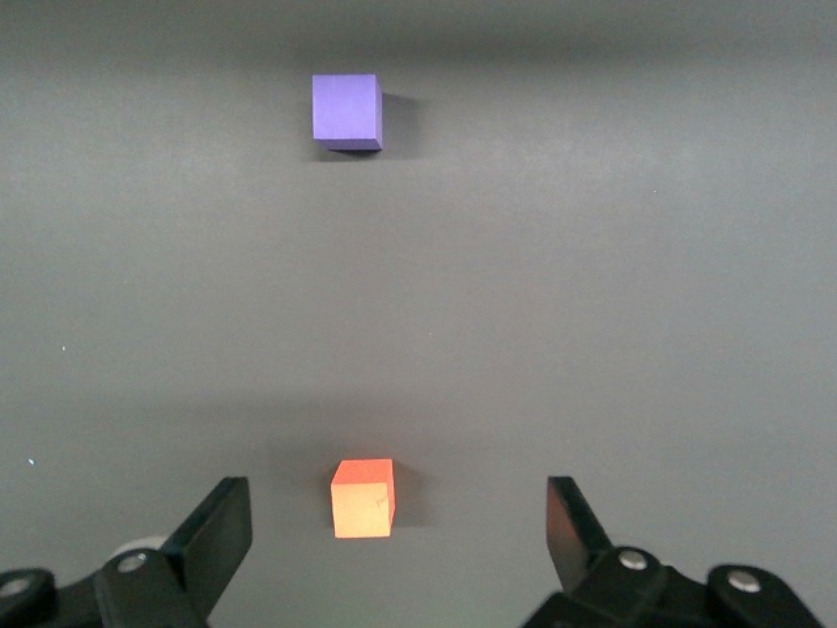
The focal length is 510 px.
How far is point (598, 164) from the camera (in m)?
0.540
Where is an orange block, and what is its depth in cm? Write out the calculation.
Pixel: (364, 497)
Edges: (362, 459), (362, 538)
Span in the image = 538 - 459 = 79 px
True span ≈ 8.4 cm
Depth = focal length × true span / span in the image = 510 × 8.4 / 79 = 54.2 cm
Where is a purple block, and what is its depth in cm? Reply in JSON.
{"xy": [345, 109], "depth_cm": 48.5}
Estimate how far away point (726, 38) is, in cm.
51.8
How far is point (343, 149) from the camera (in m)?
0.545
